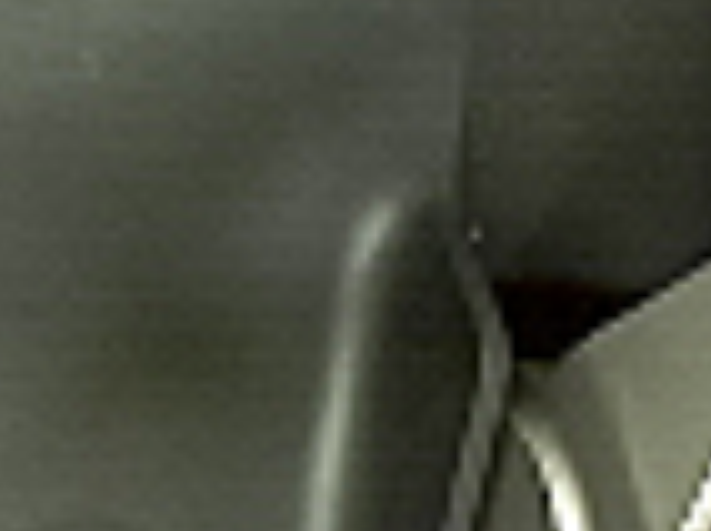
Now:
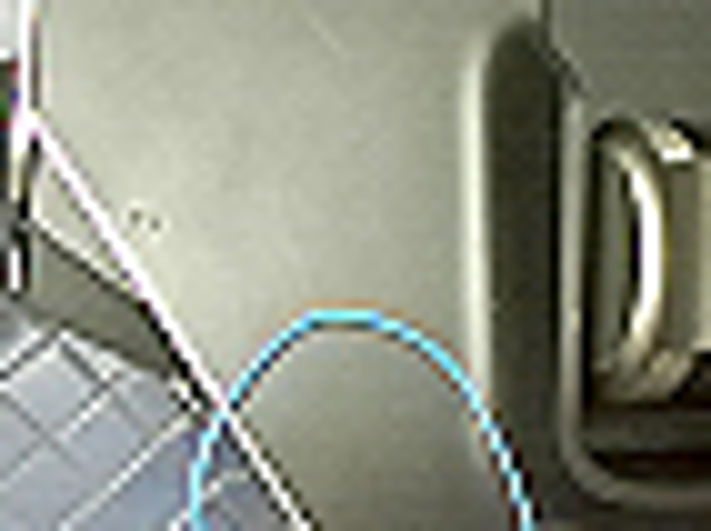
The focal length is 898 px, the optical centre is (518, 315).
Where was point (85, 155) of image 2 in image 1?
out of view
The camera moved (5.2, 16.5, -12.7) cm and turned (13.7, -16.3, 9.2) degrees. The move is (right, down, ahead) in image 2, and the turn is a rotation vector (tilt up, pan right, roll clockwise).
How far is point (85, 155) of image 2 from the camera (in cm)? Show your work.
In image 1: out of view, so can't triangulate
Depth by eye: about 35.5 cm
